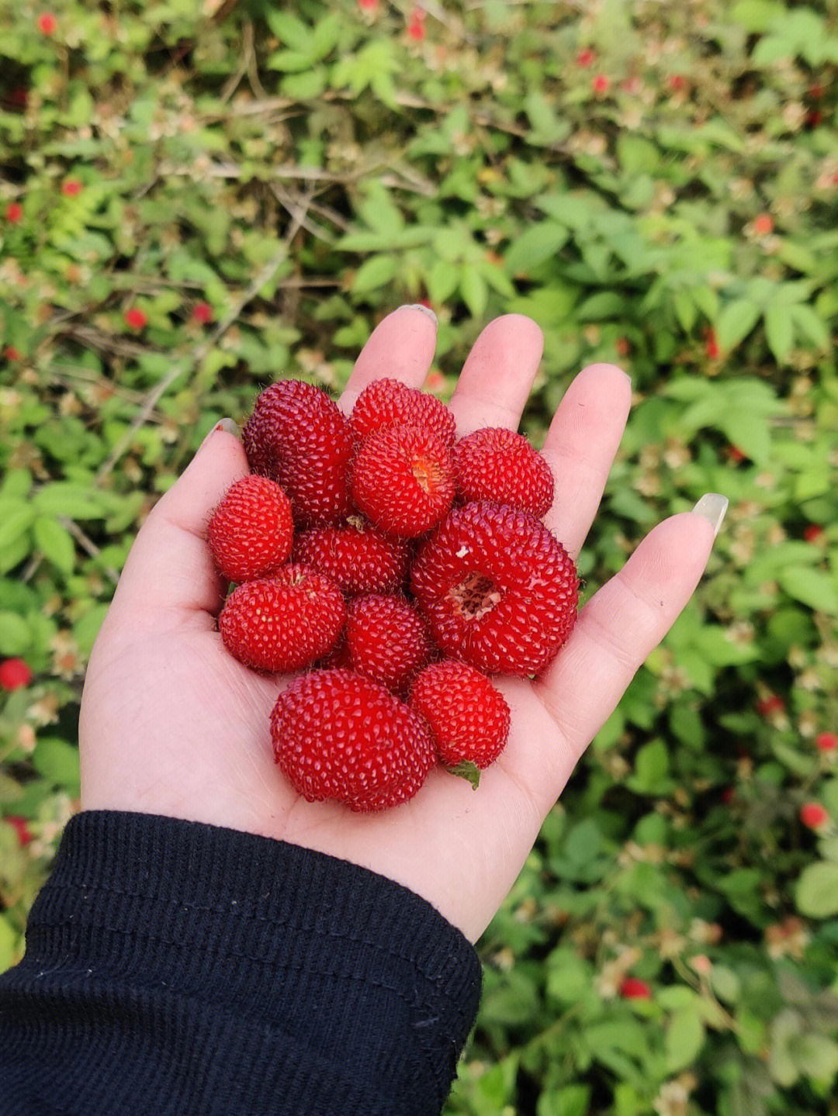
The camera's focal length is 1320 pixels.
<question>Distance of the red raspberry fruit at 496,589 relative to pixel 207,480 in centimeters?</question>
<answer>Estimated: 4.7 centimeters.</answer>
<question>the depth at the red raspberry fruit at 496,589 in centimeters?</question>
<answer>I'd say 19.8 centimeters.</answer>
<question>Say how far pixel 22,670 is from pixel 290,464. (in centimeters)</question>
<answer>Best guess: 6.0 centimeters.</answer>
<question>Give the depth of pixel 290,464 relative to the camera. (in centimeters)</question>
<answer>The camera is 20.7 centimeters from pixel 290,464.</answer>
